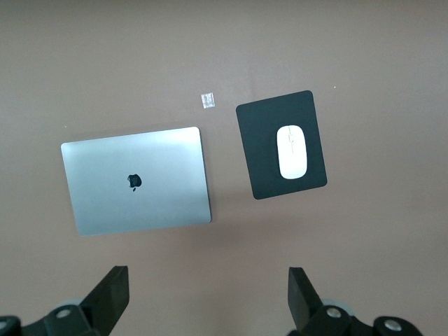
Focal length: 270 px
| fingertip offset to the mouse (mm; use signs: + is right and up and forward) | 146, 80, 410 |
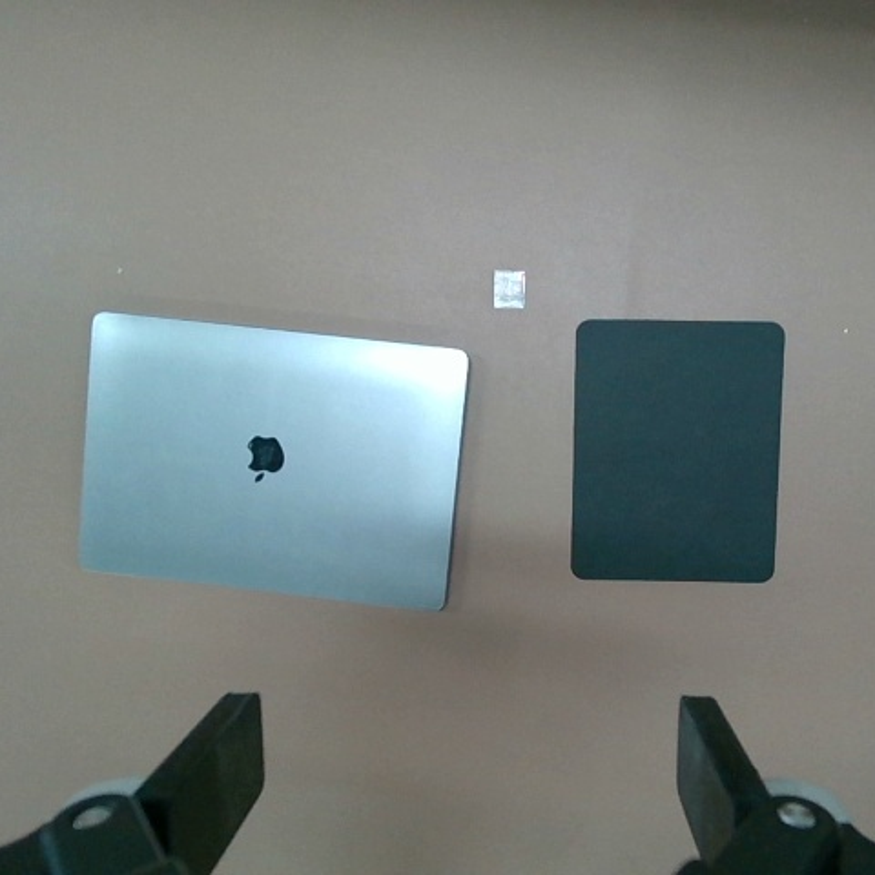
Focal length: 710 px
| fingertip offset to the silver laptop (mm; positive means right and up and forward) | -193, 15, 399 |
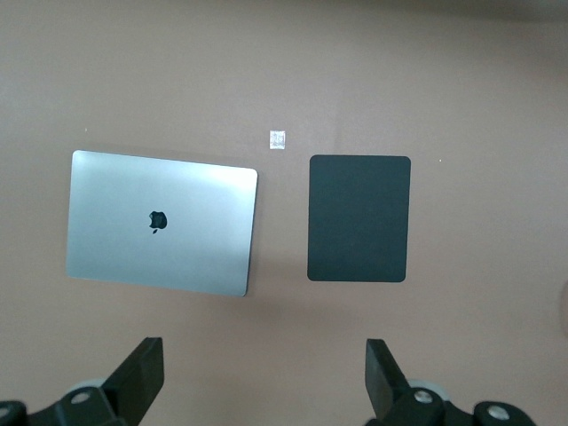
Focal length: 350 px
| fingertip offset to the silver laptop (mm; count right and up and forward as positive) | -202, 19, 397 |
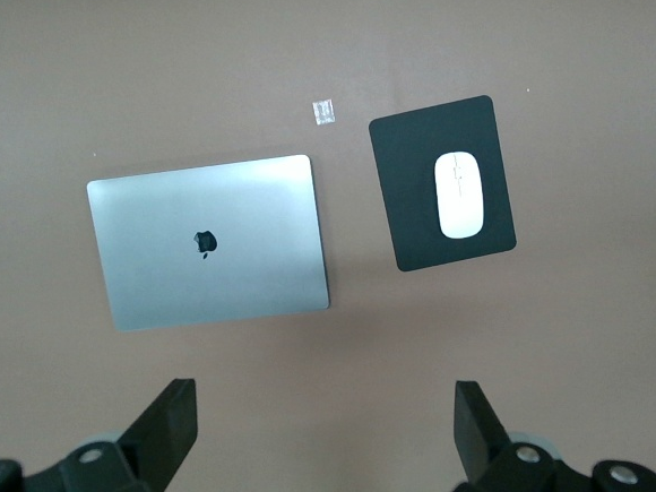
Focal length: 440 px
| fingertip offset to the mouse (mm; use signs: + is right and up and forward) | 146, 66, 410 |
